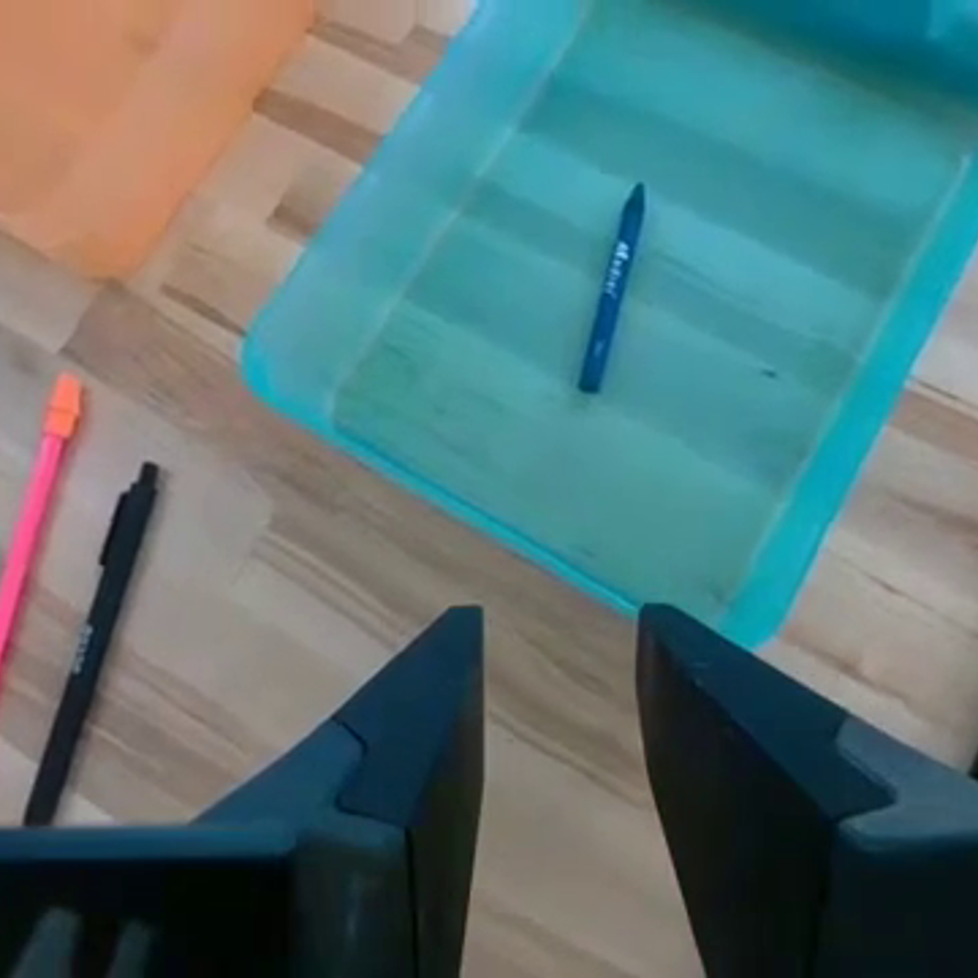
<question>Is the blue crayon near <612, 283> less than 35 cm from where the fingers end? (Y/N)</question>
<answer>Y</answer>
